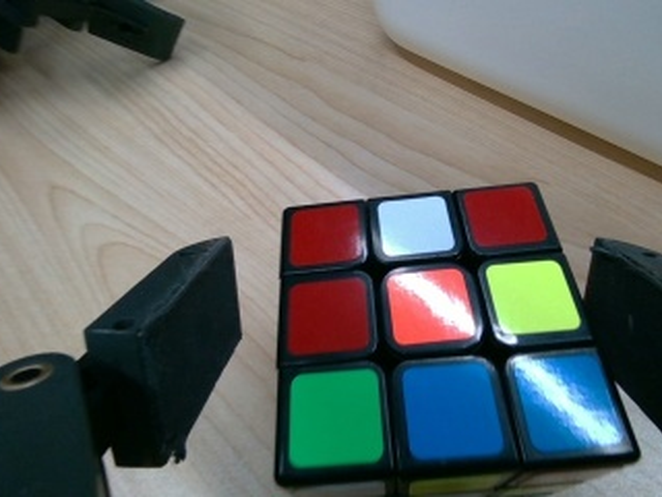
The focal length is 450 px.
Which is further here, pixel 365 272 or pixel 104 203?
pixel 104 203

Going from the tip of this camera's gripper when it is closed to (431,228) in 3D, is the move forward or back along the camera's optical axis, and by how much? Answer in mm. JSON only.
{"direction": "back", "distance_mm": 21}

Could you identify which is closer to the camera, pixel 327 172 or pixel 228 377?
pixel 228 377

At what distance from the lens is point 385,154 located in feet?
0.61

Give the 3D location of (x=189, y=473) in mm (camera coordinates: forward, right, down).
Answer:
(126, -38, 61)

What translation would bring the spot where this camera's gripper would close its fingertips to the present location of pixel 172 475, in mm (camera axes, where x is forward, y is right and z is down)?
(15, -62, 55)

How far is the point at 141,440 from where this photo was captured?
0.226ft

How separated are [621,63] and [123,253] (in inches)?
7.37

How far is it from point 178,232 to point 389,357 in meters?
0.12

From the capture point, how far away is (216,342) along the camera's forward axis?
0.09m

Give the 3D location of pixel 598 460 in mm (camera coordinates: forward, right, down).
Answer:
(63, 40, 32)

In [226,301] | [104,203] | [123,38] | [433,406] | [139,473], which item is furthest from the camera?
[123,38]

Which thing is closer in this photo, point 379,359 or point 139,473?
point 379,359

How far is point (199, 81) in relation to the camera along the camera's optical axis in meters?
0.23

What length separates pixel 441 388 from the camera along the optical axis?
2.83 inches

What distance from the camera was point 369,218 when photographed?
9.5cm

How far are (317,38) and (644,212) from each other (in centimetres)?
18.1

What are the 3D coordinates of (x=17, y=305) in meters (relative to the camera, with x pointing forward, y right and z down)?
(0.168, -0.109, 0.020)

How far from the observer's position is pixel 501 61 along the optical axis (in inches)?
6.86

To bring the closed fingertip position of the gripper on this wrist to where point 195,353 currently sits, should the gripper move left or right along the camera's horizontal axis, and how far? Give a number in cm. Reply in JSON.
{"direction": "left", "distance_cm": 4.2}

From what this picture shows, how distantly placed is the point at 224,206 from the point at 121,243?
40 mm

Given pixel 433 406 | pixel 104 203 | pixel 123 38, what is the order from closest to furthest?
1. pixel 433 406
2. pixel 104 203
3. pixel 123 38

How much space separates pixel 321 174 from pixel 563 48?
0.330 feet

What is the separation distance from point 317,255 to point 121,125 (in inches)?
6.75

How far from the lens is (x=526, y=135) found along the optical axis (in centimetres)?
18.1

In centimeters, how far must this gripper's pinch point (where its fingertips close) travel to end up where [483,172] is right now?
8.3

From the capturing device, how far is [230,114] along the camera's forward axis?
215 mm
